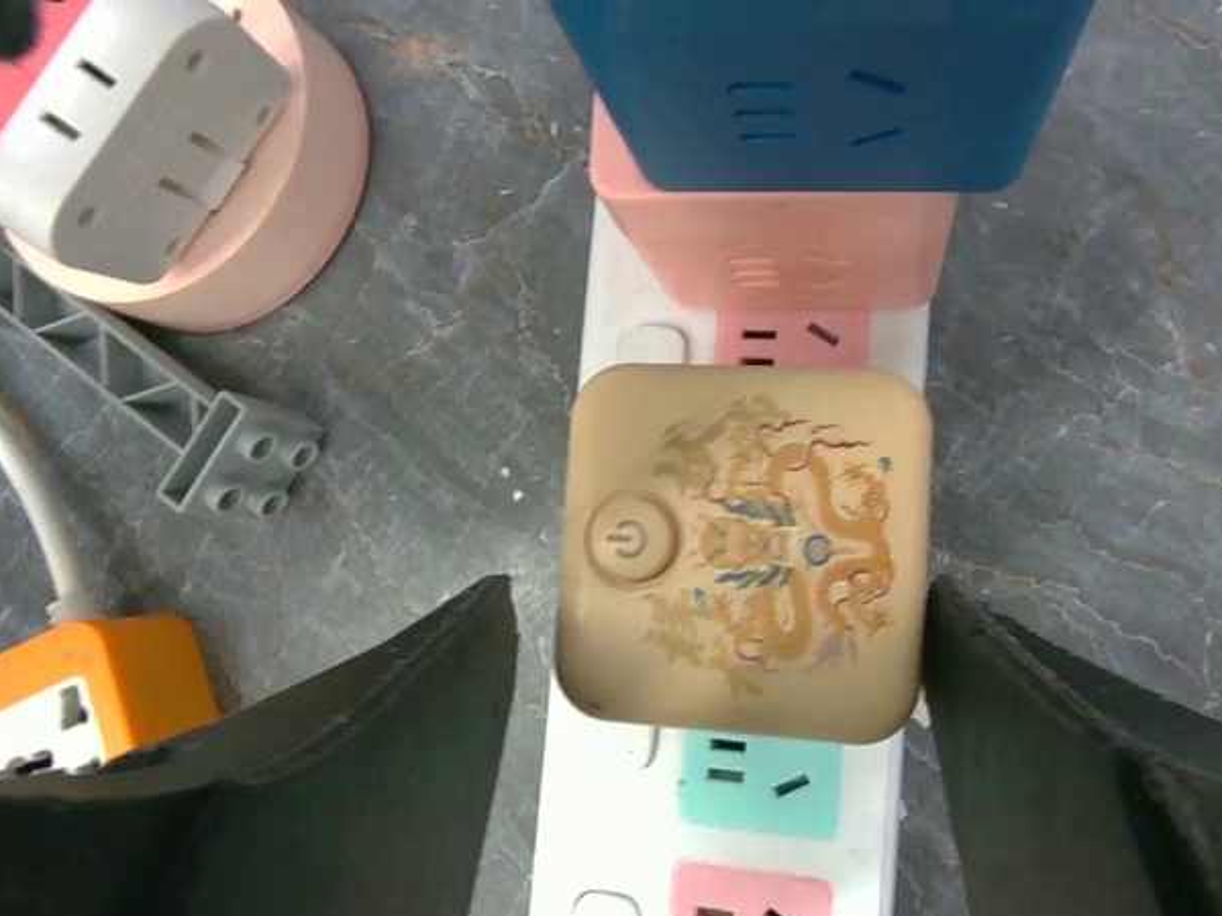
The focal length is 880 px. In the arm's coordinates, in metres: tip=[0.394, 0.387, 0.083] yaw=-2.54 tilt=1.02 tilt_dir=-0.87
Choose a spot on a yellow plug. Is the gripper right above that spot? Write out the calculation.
Yellow plug: pixel (90, 692)
Where the gripper would land: (716, 591)
Gap right in the image ≈ -0.167 m
Gap up in the image ≈ -0.025 m
Image right, in the arm's axes = (cos(yaw), sin(yaw)) = (cos(-2.54), sin(-2.54)) = (-0.824, -0.566)
Image up, in the arm's axes = (-sin(yaw), cos(yaw)) = (0.566, -0.824)
Move = gap right * image right + gap up * image up = -0.167 * (-0.824, -0.566) + (-0.025) * (0.566, -0.824) = (0.123, 0.115) m
Goal = tip + move = (0.394, 0.387) + (0.123, 0.115) = (0.517, 0.502) m
Distance to move = sqrt(0.123^2 + 0.115^2) = 0.168 m
Lined up (within 0.02 m)? 0.168 >= 0.02, so no
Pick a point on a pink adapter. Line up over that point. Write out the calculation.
Pink adapter: pixel (739, 249)
Where the gripper would land: (716, 591)
Gap right in the image ≈ 0.003 m
Gap up in the image ≈ 0.061 m
Image right, in the arm's axes = (cos(yaw), sin(yaw)) = (cos(-2.54), sin(-2.54)) = (-0.824, -0.566)
Image up, in the arm's axes = (-sin(yaw), cos(yaw)) = (0.566, -0.824)
Move = gap right * image right + gap up * image up = 0.003 * (-0.824, -0.566) + 0.061 * (0.566, -0.824) = (0.032, -0.052) m
Goal = tip + move = (0.394, 0.387) + (0.032, -0.052) = (0.426, 0.335) m
Distance to move = sqrt(0.032^2 + (-0.052)^2) = 0.061 m
Lined up already (within 0.02 m)? 0.061 >= 0.02, so no
